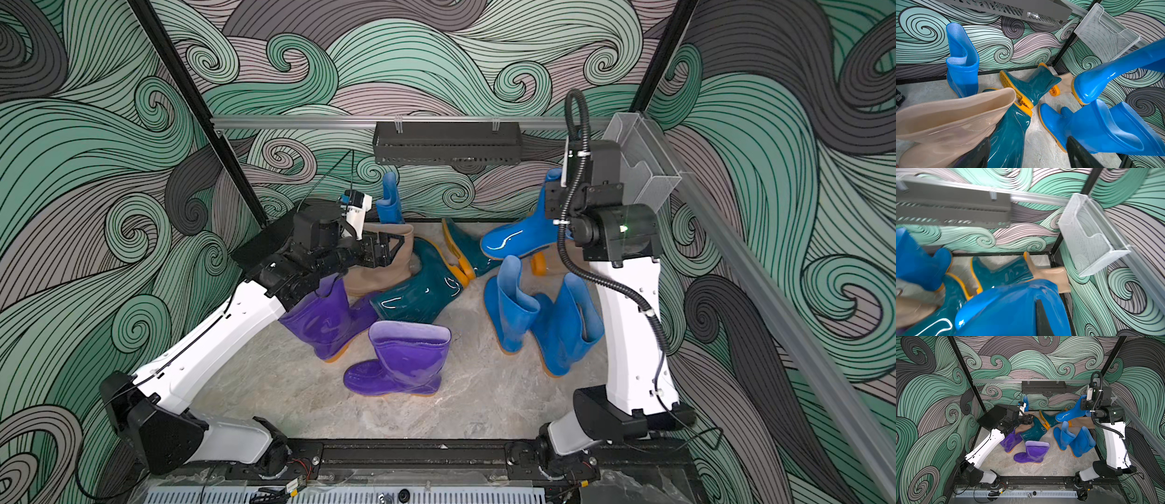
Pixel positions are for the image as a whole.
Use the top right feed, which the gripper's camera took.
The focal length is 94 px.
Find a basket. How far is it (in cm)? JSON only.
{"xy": [1102, 33], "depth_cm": 48.8}
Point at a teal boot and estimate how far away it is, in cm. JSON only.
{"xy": [1035, 85], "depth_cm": 51.3}
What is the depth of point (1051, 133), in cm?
46.1
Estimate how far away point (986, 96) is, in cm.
18.0
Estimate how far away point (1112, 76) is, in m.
0.242
